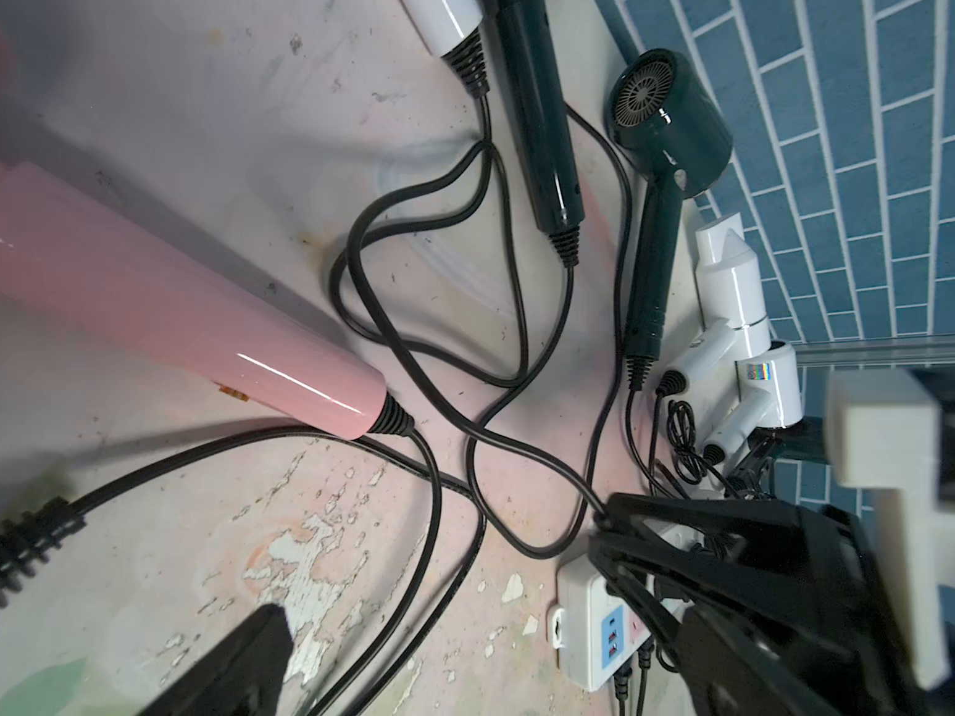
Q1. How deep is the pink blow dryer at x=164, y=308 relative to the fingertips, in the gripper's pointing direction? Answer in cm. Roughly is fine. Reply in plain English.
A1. Projected onto the approach axis, the distance from the fingertips to the pink blow dryer at x=164, y=308 comes to 6 centimetres.

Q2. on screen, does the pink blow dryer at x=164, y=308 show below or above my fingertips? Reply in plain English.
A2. The pink blow dryer at x=164, y=308 appears above the fingertips in the picture.

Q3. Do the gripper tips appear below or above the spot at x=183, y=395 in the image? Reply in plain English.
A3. In the image, the gripper tips are below the spot at x=183, y=395.

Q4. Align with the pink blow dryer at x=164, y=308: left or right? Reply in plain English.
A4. To bring the tool in line with the pink blow dryer at x=164, y=308, nudge it left.

